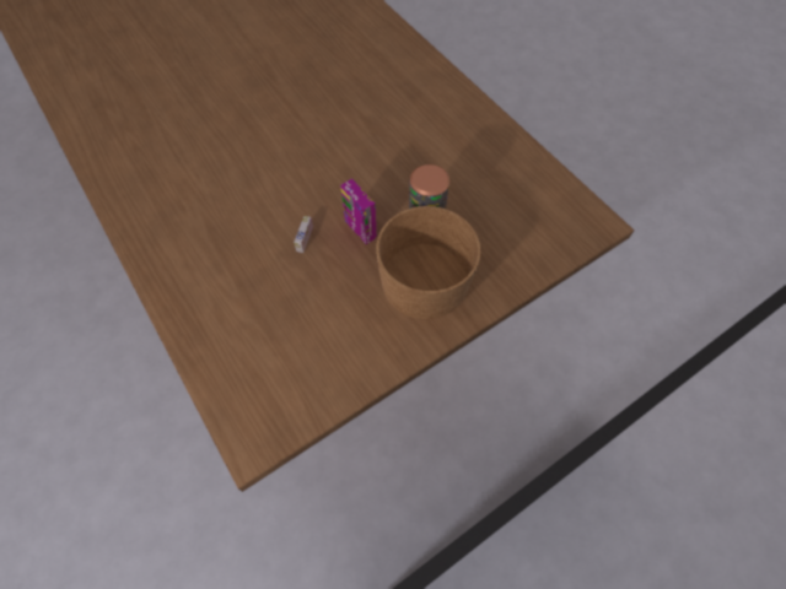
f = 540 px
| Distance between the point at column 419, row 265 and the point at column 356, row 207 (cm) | 14.8 |
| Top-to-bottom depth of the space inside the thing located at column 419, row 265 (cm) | 9.5 |
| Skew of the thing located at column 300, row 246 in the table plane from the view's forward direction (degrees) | 13 |
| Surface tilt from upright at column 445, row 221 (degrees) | 3 |
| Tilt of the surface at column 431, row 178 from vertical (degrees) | 90 |
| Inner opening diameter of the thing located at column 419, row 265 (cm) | 15.5 |
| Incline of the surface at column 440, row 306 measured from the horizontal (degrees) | 86 |
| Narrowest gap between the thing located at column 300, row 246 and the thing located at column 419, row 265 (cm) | 14.5 |
